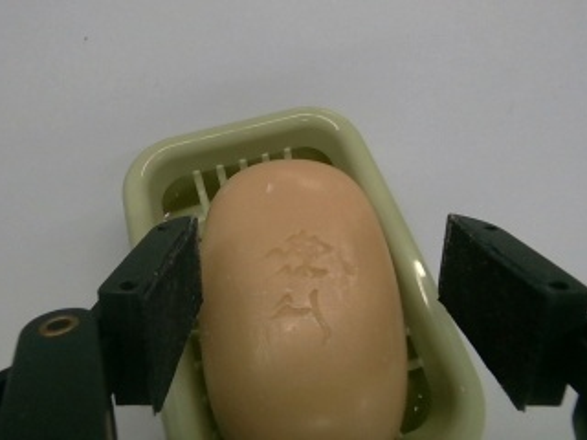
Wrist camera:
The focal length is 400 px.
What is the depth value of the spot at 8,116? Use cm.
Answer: About 17.4 cm from the camera.
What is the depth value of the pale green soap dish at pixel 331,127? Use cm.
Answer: About 14.3 cm from the camera.
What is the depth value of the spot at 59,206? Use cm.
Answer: About 15.8 cm from the camera.
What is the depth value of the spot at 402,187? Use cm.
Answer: About 17.1 cm from the camera.
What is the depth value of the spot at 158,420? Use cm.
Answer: About 12.4 cm from the camera.
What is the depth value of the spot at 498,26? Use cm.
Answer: About 21.5 cm from the camera.
